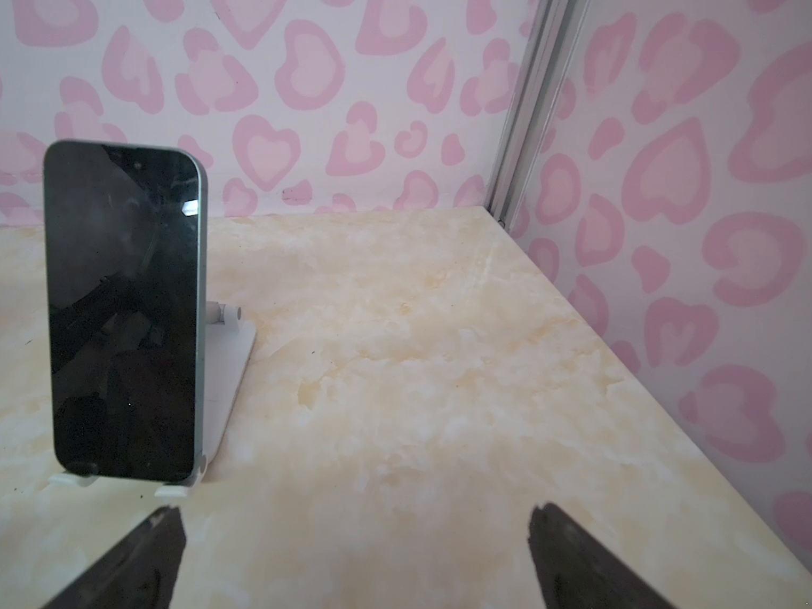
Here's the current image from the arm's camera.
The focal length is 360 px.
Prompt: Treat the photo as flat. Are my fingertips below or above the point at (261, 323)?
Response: Below.

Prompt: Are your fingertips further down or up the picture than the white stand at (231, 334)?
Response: Down.

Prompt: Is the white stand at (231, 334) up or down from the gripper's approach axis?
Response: Down.

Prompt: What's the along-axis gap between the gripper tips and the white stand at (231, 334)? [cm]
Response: 16.6 centimetres.

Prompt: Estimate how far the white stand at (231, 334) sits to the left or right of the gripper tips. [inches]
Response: Left by 3.4 inches.

